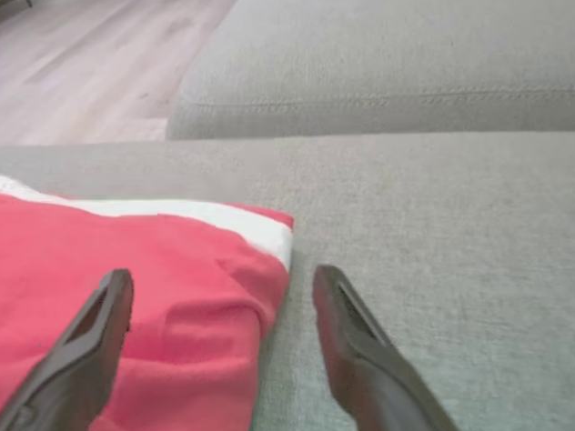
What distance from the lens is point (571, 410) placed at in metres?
0.14

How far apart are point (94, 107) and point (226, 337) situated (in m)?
1.36

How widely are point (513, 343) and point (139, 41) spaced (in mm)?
1877

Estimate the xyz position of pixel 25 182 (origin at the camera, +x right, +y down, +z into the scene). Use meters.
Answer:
(-0.175, -0.023, 0.280)

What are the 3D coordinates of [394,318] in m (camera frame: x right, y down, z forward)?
(0.038, 0.038, 0.169)

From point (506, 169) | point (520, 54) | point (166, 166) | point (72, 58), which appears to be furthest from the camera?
point (72, 58)

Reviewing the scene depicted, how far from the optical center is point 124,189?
25.9 centimetres

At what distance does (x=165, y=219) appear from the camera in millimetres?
167

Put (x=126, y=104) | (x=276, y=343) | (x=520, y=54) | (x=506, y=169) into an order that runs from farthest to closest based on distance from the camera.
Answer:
(x=126, y=104)
(x=520, y=54)
(x=506, y=169)
(x=276, y=343)

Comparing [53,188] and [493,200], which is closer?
[493,200]

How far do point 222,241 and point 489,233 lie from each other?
0.12 meters

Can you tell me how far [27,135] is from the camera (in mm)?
1213

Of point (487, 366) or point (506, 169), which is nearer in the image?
point (487, 366)

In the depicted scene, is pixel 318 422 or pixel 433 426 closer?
pixel 433 426

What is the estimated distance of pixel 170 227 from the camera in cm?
16.3

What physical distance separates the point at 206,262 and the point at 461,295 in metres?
0.10

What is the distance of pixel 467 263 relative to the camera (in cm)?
19.1

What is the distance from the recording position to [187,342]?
0.408ft

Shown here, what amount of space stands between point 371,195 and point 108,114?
1213mm

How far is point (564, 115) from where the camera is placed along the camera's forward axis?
0.41 metres

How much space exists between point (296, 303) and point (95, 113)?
1.29 m

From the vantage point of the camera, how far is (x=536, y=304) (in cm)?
17.2

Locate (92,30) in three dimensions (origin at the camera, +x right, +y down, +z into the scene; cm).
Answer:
(-88.1, -84.3, 197.2)
